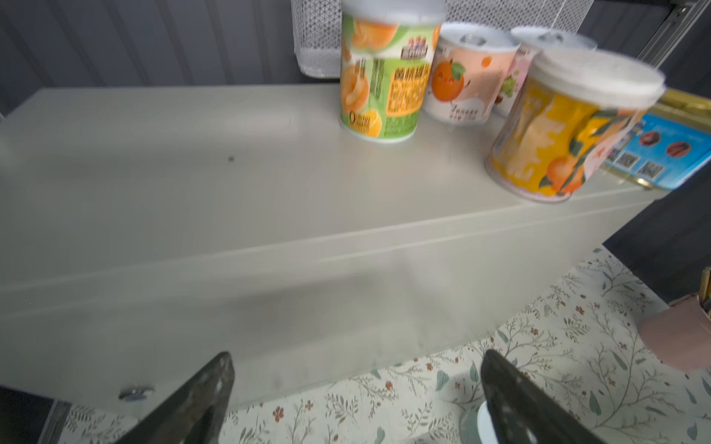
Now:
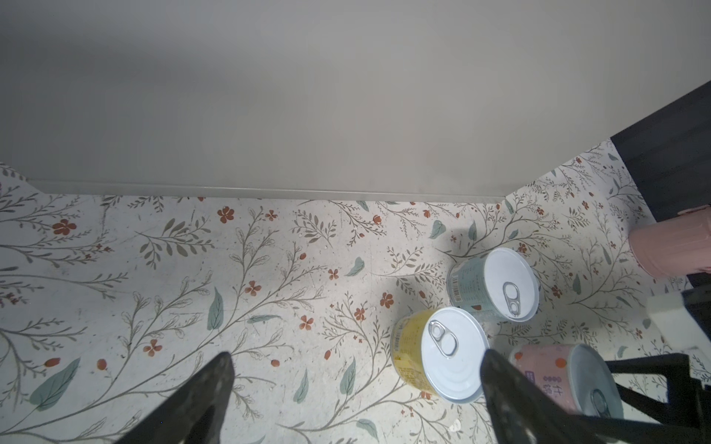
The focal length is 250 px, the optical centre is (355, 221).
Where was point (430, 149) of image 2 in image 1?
[406, 342]
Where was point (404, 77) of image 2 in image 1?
[368, 335]
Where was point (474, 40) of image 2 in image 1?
[397, 319]
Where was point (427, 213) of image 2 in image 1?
[429, 366]
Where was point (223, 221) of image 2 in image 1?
[277, 420]
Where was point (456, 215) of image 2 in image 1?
[455, 361]
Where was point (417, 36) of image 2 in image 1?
[365, 328]
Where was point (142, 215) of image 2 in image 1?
[226, 430]
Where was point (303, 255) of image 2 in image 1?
[336, 437]
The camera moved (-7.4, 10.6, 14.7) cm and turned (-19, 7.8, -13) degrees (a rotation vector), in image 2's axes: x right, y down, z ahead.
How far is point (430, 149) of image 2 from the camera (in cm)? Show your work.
Match in image 1: (406, 342)
Lens distortion: small, but non-square pixels can throw off triangulation
Depth by eye ≈ 23.9 cm
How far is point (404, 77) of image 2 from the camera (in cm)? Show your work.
Match in image 1: (368, 335)
Lens distortion: small, but non-square pixels can throw off triangulation
Depth by eye ≈ 16.1 cm
